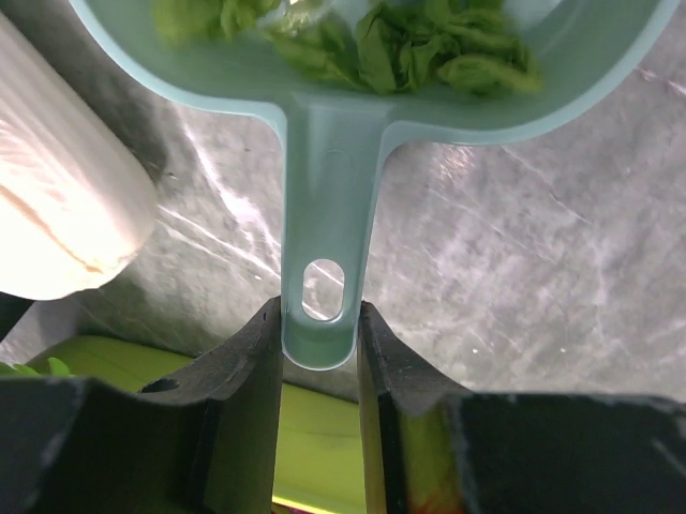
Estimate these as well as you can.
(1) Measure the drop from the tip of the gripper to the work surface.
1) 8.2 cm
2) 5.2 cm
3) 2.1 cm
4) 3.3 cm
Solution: 2)
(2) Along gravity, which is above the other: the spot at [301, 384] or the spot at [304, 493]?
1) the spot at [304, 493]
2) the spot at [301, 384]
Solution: 1)
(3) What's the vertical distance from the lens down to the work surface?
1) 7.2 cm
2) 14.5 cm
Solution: 2)
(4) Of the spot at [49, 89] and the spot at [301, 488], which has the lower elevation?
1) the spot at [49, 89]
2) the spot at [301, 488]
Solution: 1)
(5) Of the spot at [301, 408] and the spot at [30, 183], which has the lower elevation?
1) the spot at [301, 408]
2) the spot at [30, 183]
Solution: 1)
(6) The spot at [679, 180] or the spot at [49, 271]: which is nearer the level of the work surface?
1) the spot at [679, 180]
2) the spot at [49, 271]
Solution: 1)
